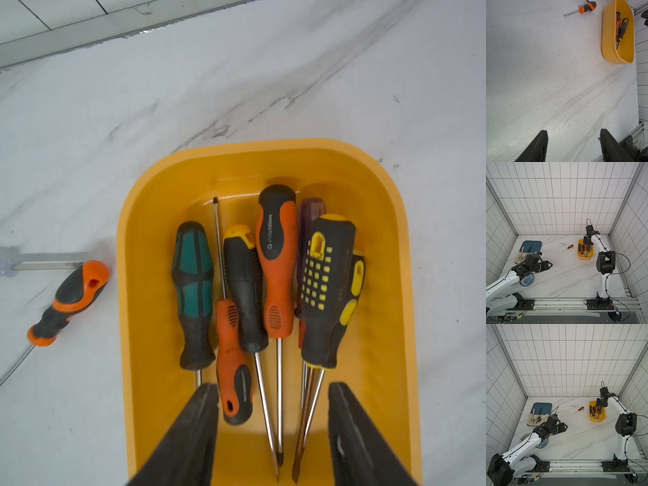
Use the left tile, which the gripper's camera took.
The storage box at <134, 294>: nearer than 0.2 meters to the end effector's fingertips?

yes

